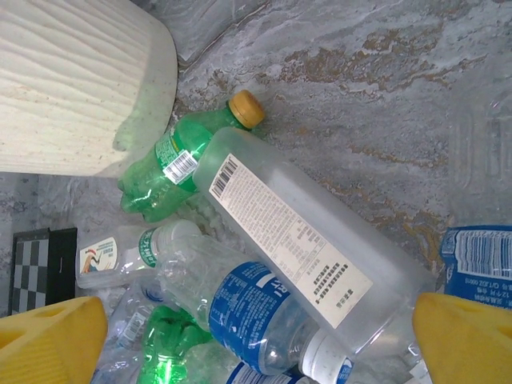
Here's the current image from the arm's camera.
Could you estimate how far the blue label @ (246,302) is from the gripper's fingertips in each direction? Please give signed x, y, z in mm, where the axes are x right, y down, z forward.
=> -8, 33, 102
